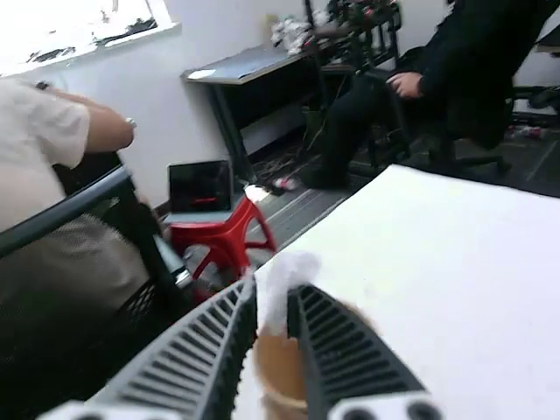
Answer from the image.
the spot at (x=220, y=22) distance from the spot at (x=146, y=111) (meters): 0.638
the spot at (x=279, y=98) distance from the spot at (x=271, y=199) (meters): 0.617
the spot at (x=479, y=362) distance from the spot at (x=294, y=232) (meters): 1.418
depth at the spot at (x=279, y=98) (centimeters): 227.4
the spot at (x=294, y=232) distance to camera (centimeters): 182.7
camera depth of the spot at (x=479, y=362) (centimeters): 41.3
